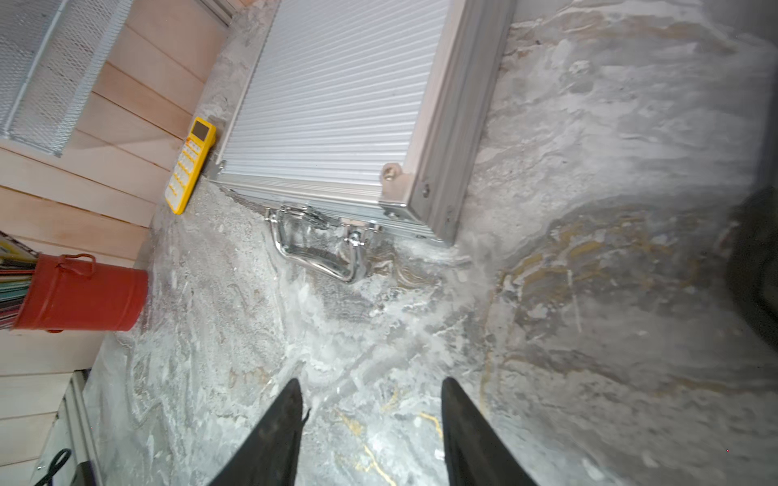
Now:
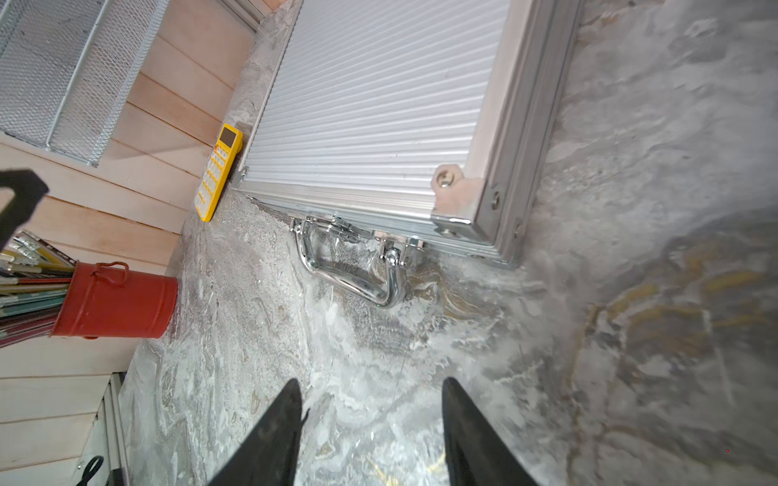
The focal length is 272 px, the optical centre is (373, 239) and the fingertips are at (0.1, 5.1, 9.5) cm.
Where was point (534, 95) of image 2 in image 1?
[459, 112]
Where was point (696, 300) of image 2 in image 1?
[564, 263]
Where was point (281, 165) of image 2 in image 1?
[257, 160]
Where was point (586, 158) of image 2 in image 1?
[502, 161]
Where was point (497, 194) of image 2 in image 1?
[427, 186]
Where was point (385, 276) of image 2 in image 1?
[350, 258]
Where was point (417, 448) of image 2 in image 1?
[374, 393]
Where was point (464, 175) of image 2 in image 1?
[402, 171]
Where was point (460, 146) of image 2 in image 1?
[403, 149]
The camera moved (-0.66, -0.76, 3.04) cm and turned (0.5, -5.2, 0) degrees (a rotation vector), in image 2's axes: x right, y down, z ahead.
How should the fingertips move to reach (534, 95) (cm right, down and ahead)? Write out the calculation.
Match in image 1: (459, 112)
Lens distortion: small
With the camera's turn undone = (459, 112) rotated by (-0.5, 5.2, 0) degrees = (487, 111)
Parallax in x = 487 − 534 = -47 px
Pixels from centre = 487 − 373 = 114 px
Depth = (focal length × move right − pixels from centre × move ahead) / parallax = (272 × (-0.66) − 114 × 3.04) / (-47) = (-179.52 − 346.56) / (-47) = -526.08 / (-47) = 11.2 cm
Right of the camera ≈ 6.7 cm
Down from the camera ≈ -5.6 cm
From the fingertips = (right, down, depth) − fingertips = (6.7, -5.6, 11.2) − (0.1, 5.1, 9.5) = (6.6, -10.7, 1.7) cm
Between the fingers? no
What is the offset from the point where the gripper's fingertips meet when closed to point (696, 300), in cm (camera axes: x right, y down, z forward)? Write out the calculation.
Match in image 1: (564, 263)
Lens distortion: small
With the camera's turn undone = (564, 263) rotated by (-0.5, 5.2, 0) degrees = (604, 267)
Parallax in x = 604 − 696 = -92 px
Pixels from centre = 604 − 373 = 231 px
Depth = (focal length × move right − pixels from centre × move ahead) / parallax = (272 × (-0.66) − 231 × 3.04) / (-92) = (-179.52 − 702.24) / (-92) = -881.76 / (-92) = 9.6 cm
Right of the camera ≈ 11.4 cm
Down from the camera ≈ 2.0 cm
From the fingertips = (right, down, depth) − fingertips = (11.4, 2.0, 9.6) − (0.1, 5.1, 9.5) = (11.3, -3.1, 0.1) cm
Between the fingers? no
